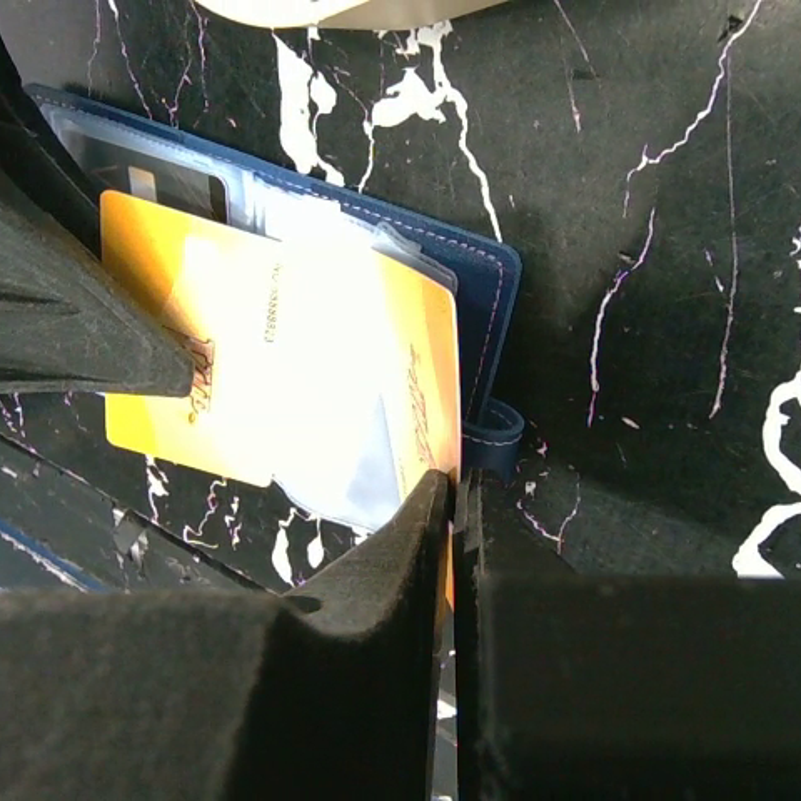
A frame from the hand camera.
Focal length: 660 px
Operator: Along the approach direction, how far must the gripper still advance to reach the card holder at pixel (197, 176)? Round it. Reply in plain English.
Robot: 8cm.
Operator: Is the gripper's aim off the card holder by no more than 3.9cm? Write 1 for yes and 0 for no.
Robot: 0
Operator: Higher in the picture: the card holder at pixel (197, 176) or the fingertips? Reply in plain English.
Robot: The card holder at pixel (197, 176) is higher in the picture.
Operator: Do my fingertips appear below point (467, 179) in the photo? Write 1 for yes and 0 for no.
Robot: 1.
